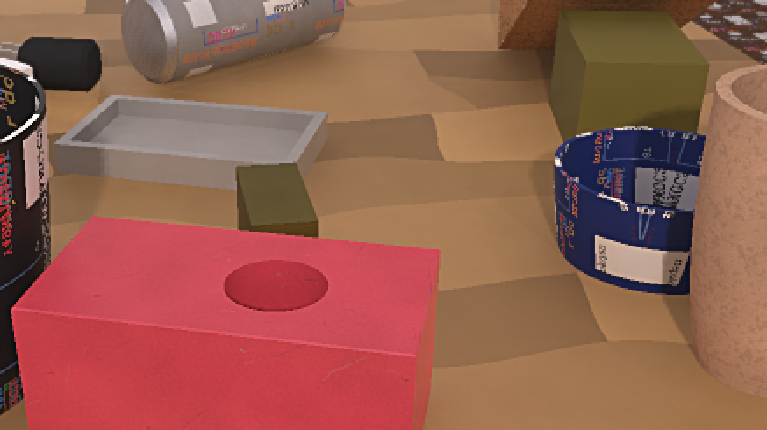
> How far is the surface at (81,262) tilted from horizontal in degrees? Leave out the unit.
0
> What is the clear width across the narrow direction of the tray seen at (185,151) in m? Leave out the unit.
0.059
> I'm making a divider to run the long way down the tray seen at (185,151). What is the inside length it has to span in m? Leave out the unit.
0.104
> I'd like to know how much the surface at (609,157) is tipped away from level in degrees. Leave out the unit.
82
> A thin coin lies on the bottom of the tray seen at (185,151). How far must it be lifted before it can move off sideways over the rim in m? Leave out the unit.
0.009
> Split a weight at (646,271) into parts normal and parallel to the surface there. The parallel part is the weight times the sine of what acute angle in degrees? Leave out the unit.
79
